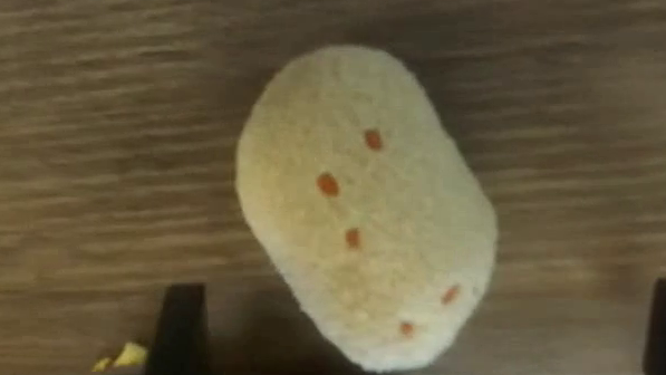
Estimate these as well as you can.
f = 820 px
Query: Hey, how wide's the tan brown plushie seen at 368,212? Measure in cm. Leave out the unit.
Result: 3.9
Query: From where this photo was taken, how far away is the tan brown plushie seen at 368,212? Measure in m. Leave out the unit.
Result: 0.138
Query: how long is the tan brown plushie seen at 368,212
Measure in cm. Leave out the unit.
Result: 5.9
